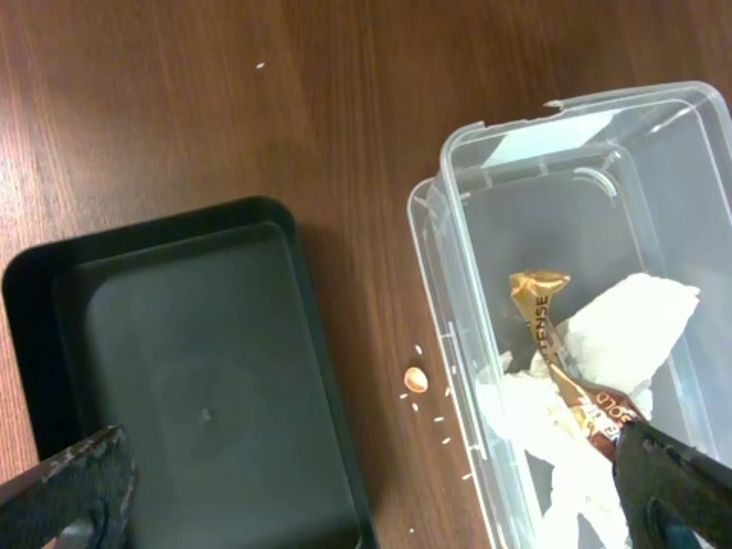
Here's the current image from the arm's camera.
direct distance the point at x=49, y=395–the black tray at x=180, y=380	0.082 m
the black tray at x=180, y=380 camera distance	0.353 m
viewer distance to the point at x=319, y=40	0.392 m
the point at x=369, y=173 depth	0.384 m
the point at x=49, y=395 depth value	0.332 m
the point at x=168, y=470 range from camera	0.347 m
